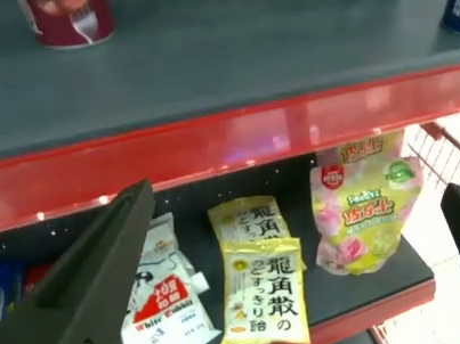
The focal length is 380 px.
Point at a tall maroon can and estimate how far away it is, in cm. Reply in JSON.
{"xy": [71, 23], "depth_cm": 29.6}
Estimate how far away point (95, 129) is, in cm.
22.9
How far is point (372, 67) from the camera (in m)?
0.279
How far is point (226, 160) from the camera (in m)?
0.257
